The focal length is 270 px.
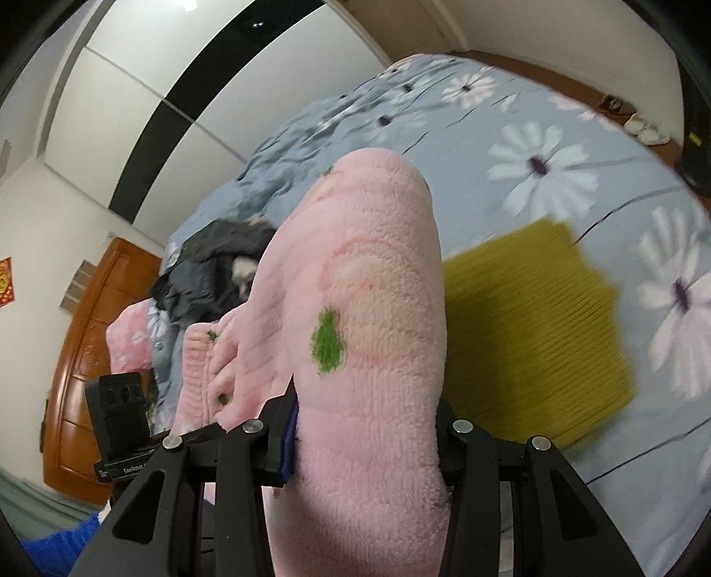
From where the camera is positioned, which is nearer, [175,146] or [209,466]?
[209,466]

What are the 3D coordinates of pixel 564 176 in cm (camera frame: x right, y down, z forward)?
(27.1, -16.5, 24.5)

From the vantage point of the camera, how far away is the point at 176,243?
3.290ft

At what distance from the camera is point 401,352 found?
8.2 centimetres

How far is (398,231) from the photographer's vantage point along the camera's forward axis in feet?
0.344

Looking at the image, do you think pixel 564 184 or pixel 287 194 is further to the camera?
pixel 287 194

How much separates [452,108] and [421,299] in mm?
610

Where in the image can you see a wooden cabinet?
(85,355)

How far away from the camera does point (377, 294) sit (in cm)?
8.9

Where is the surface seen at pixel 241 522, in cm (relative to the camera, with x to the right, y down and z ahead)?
(-2.4, 4.7, 4.1)

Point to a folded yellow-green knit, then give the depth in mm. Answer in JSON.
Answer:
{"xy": [533, 333], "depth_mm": 188}

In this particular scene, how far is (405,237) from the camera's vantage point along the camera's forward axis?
0.104 metres

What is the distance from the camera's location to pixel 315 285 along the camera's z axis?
0.100 m

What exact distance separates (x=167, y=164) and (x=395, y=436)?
209.9 cm

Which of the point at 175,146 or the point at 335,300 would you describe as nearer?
the point at 335,300

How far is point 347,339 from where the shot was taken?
0.275 ft

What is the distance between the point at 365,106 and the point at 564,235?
0.782 metres

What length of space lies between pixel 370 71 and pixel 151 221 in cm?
194.1

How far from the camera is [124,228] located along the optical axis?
161.0cm
